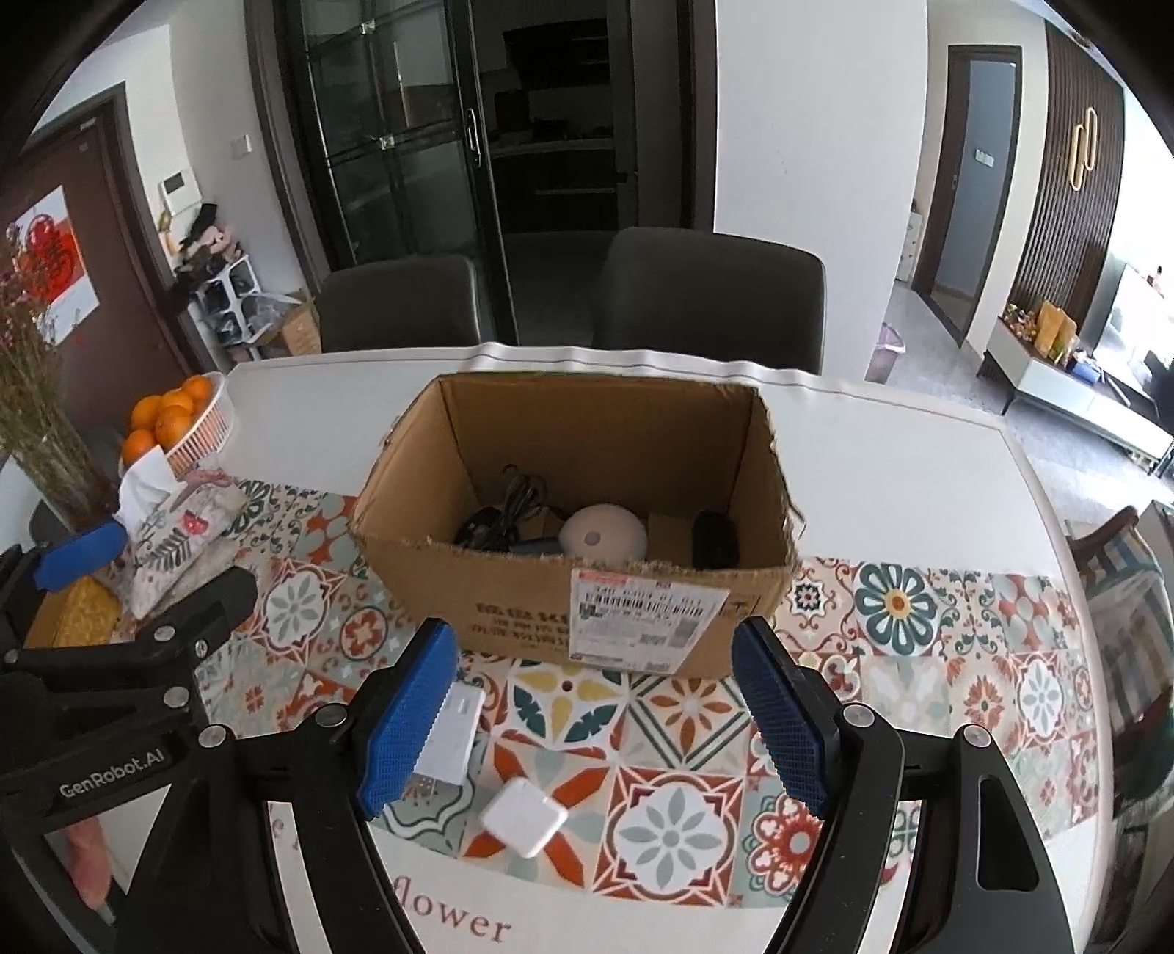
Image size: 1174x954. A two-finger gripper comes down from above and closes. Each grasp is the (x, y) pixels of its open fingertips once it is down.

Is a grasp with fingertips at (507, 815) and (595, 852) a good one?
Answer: No

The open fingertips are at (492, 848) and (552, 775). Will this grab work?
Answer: Yes

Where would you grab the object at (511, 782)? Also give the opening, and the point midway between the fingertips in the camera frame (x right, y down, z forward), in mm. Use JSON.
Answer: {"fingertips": [[491, 787], [567, 845]], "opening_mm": 67, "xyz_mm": [-44, 210, 251]}

